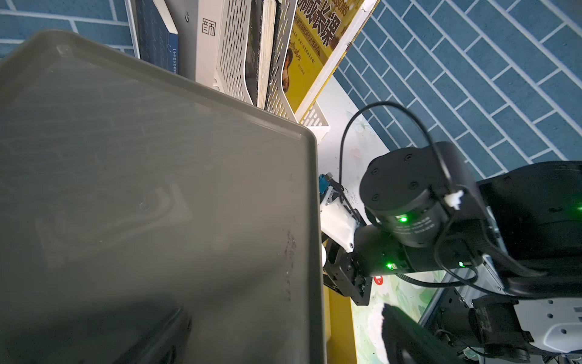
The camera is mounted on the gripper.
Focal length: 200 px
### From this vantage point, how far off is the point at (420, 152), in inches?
6.0

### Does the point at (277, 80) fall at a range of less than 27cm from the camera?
no

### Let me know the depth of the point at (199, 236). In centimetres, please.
11.5

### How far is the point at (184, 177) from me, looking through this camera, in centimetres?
12.7

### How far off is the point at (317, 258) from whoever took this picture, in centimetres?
13.3

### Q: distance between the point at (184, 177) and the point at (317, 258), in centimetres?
9.7

